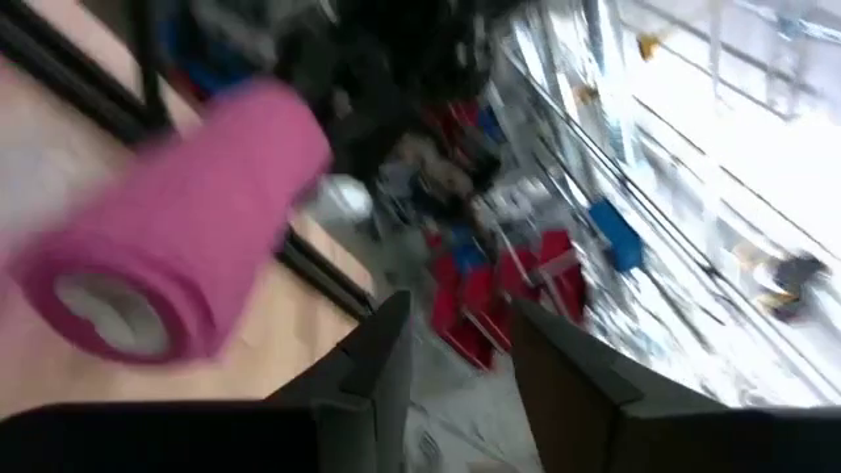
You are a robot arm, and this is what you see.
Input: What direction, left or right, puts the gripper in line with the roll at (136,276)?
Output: left
